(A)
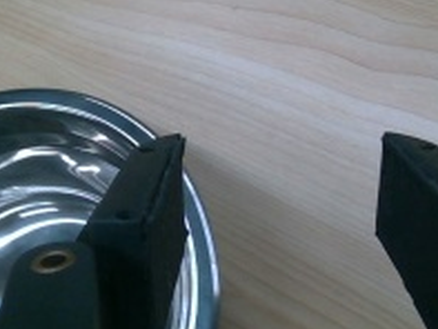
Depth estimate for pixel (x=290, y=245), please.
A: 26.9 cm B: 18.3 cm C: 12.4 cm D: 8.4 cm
B
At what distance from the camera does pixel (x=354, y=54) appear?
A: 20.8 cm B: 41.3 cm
A
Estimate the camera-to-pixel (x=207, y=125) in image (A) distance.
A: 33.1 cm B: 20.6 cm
B
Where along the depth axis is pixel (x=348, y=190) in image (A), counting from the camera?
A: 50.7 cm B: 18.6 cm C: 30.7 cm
B
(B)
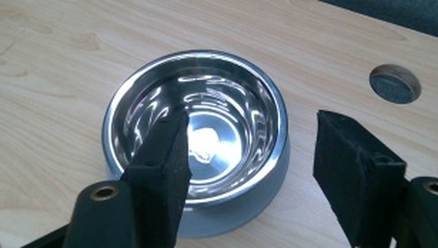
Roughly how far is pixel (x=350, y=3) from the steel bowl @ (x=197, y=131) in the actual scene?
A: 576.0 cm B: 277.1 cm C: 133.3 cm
C
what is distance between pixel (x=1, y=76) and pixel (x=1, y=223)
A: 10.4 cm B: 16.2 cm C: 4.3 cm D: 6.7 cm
B
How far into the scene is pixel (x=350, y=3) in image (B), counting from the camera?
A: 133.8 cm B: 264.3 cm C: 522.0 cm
A
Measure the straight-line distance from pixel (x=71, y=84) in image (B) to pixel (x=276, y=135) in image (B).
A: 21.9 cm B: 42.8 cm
A
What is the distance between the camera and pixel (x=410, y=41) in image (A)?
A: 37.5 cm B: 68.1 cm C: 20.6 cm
C
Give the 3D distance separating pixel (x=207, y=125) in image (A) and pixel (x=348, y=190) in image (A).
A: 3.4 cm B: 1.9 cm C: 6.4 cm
C
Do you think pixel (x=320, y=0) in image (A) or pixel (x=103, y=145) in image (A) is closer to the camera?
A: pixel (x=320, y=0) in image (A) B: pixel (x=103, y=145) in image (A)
B
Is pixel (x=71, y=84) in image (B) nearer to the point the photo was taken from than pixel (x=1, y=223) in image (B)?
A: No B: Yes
A
